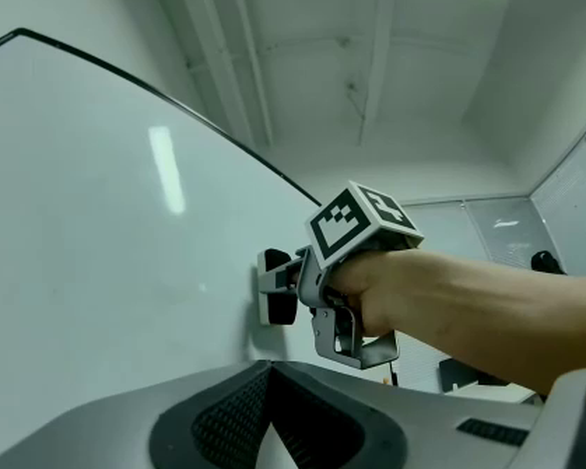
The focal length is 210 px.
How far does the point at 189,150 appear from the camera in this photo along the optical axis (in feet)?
1.014

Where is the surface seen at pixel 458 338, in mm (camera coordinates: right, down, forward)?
(115, 67, 117)

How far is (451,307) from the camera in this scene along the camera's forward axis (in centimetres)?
12.2

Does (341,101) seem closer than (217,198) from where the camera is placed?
No

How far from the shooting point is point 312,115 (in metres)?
2.415

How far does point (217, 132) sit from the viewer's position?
1.293 feet

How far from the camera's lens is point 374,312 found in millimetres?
166

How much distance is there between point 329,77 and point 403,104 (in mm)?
1021

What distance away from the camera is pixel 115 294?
0.495 ft

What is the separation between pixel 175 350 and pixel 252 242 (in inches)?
8.13

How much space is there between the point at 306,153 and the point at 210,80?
1264 millimetres

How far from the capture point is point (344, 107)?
236.9 centimetres

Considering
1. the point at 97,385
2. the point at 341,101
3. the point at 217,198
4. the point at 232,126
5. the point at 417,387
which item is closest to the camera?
the point at 97,385

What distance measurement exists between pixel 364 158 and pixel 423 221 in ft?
3.019

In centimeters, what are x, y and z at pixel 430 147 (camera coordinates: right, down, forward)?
(166.3, -106.8, 231.4)

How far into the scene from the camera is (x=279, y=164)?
2366mm

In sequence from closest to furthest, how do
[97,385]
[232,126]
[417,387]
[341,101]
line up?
1. [97,385]
2. [417,387]
3. [232,126]
4. [341,101]

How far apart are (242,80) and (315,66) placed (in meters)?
0.749

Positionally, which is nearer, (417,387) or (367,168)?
(417,387)

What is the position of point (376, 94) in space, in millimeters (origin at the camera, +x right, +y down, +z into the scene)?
(922, -1512, 2053)

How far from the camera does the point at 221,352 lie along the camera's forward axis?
21.5 cm

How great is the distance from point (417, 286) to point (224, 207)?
11.04 inches
